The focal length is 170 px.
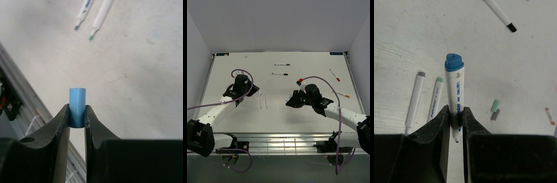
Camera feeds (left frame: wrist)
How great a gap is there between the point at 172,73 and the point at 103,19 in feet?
0.439

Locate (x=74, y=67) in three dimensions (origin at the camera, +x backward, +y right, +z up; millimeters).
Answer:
(-301, -30, 43)

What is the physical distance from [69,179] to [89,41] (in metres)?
0.248

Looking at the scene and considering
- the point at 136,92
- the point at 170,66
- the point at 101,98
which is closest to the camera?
the point at 170,66

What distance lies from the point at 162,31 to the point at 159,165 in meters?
0.212

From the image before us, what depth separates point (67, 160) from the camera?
1.019 ft

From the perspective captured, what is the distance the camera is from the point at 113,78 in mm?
251

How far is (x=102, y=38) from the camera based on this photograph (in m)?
0.266

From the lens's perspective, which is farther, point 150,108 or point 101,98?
point 101,98

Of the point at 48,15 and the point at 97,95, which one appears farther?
the point at 48,15

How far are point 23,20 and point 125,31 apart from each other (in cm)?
29.0

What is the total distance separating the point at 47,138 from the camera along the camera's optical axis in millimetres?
78

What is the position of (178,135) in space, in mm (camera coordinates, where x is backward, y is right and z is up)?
(-198, 100, -51)

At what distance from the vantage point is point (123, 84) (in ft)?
0.792

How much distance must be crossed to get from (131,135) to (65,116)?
0.480 ft

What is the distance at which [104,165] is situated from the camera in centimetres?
3.6

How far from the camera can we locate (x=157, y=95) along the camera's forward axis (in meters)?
0.213

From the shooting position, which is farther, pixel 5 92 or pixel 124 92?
pixel 5 92

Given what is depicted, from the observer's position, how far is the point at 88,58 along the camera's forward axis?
0.925 feet

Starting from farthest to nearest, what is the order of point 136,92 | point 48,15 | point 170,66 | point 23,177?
point 48,15 > point 136,92 > point 170,66 > point 23,177

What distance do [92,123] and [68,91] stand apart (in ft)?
0.702

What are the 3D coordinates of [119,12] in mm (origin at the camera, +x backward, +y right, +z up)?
(-247, 41, 115)

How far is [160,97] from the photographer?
8.28 inches
